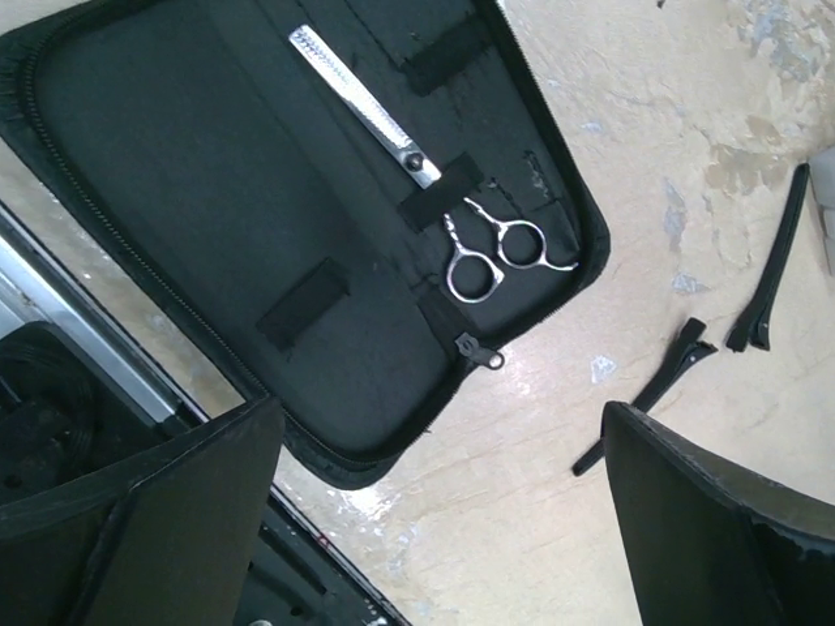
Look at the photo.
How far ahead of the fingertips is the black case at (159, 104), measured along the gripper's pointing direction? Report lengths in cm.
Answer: Projected onto the approach axis, the distance from the fingertips to the black case at (159, 104) comes to 11.5 cm.
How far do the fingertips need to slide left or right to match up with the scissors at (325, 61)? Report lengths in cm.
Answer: Laterally, the scissors at (325, 61) lies away from the gripper tips by 5.2 cm to the left.
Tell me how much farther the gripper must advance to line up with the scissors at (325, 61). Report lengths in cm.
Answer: The approach-axis offset between the TCP and the scissors at (325, 61) is 15.6 cm.
